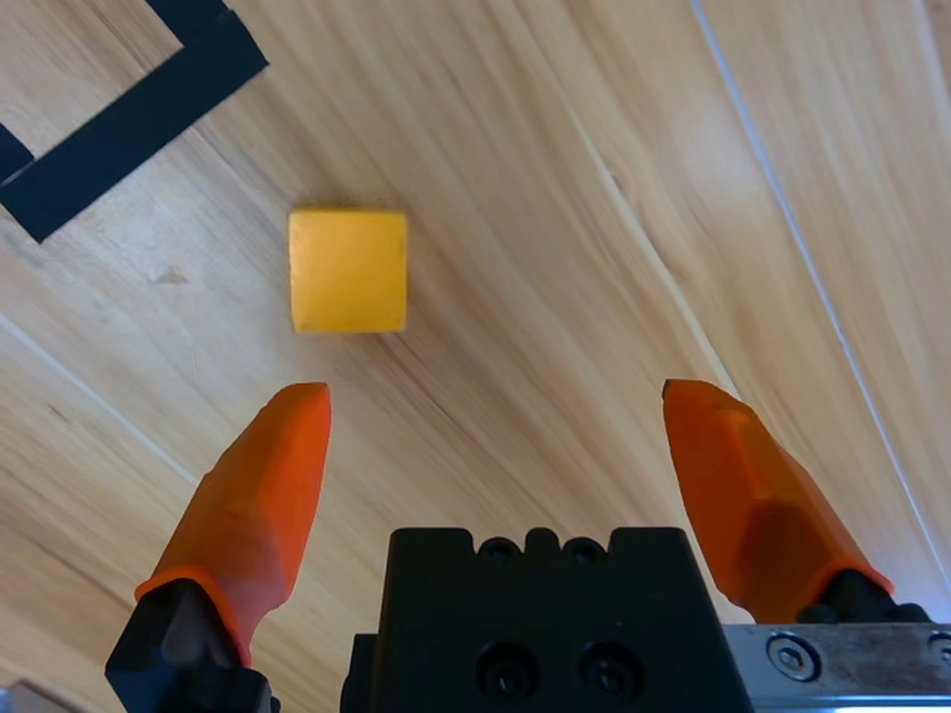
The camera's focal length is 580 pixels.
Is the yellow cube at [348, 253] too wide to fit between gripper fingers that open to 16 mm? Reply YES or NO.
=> YES
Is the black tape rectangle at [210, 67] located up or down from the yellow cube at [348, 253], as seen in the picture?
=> up
